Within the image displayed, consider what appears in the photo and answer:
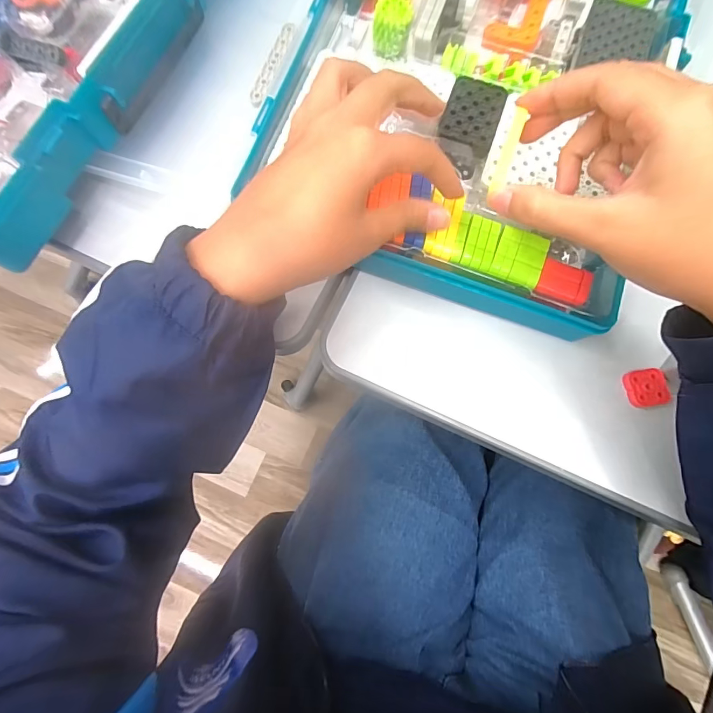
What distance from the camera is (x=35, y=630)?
0.582ft

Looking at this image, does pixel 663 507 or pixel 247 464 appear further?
pixel 247 464

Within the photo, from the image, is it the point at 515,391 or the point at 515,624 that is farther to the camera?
the point at 515,624

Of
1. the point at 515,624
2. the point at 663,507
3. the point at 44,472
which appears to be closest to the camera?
the point at 44,472

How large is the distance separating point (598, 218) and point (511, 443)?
0.157 metres

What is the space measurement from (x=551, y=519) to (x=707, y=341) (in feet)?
0.899

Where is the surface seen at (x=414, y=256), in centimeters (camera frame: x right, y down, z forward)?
(3.7, -6.5, 25.7)

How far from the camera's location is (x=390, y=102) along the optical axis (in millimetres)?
209

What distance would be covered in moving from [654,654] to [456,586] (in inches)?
7.35

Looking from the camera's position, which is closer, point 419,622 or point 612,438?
point 612,438

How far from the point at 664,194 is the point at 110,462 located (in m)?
0.291

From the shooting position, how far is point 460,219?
258 mm

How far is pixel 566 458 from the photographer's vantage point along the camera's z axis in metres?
0.268

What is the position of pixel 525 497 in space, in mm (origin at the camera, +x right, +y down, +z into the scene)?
(178, 148, 418)

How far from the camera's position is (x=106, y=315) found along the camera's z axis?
191 mm

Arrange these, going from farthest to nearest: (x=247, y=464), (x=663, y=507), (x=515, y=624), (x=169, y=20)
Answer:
(x=247, y=464) > (x=515, y=624) > (x=169, y=20) > (x=663, y=507)

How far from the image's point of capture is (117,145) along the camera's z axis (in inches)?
11.16

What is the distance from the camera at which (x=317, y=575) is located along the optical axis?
0.378 metres

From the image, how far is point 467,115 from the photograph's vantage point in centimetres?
27.3

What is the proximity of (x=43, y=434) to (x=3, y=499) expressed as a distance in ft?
0.131

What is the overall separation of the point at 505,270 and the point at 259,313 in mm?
156

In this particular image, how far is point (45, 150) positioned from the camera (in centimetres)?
24.6

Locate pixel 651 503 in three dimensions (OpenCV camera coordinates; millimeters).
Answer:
(189, 94, 255)
